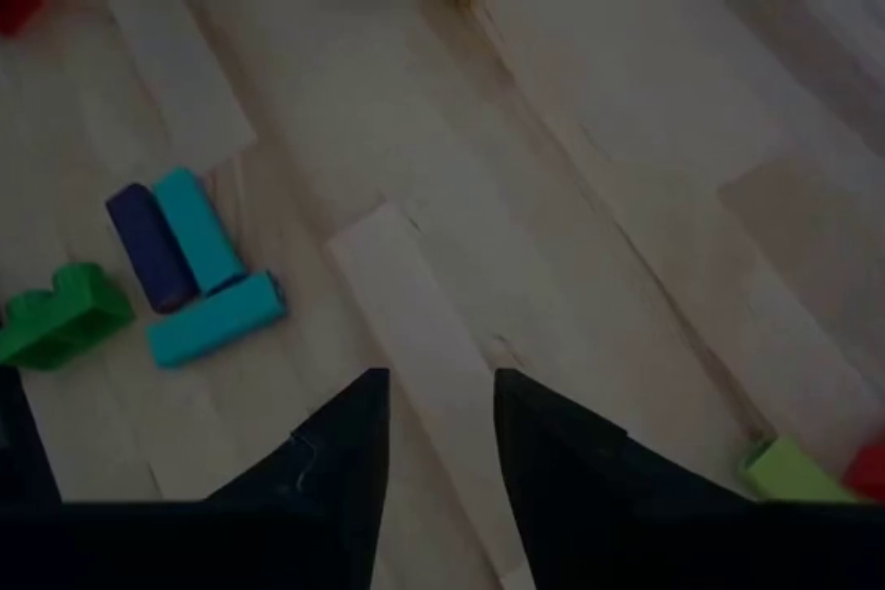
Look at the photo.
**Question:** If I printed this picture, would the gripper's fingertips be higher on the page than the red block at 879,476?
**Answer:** yes

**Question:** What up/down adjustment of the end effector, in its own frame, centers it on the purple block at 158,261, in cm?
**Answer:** down: 2.9 cm

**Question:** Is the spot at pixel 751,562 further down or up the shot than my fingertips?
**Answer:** down

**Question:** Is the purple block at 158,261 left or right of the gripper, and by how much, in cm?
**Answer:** left: 14.2 cm

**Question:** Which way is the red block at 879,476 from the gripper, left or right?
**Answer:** right

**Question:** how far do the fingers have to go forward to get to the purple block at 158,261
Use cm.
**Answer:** 18.6 cm

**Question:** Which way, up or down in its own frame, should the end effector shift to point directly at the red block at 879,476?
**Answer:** down

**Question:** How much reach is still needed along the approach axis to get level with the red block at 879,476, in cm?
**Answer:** 7.7 cm

